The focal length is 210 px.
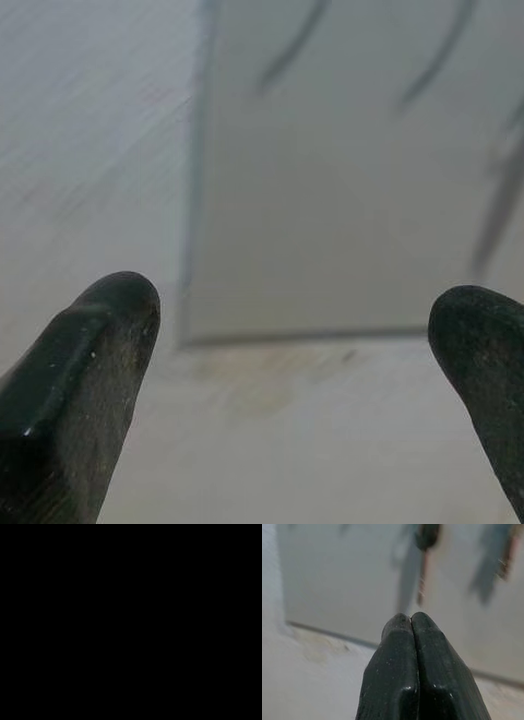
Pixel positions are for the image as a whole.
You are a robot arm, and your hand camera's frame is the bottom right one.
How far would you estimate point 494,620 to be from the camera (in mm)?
174

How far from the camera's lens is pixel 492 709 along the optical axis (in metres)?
0.210

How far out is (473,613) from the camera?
179 mm

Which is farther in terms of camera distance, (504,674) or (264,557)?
(264,557)

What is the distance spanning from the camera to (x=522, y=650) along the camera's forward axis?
17.6 centimetres

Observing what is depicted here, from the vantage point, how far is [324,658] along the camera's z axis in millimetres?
270

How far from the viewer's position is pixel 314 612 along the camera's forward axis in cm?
24.7

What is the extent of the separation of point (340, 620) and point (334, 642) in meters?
0.034

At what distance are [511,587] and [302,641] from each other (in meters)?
0.246

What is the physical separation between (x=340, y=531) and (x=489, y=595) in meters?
0.150

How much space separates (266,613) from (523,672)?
1.009ft

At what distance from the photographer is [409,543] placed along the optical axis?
6.96 inches

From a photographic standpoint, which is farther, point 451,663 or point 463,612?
point 463,612

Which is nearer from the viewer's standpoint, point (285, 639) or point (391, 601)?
point (391, 601)

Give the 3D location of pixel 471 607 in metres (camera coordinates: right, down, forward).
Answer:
(0.067, -0.013, 0.177)

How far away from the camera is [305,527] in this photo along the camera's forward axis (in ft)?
0.688

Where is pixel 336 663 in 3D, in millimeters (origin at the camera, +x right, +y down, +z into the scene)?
(-72, 53, 266)
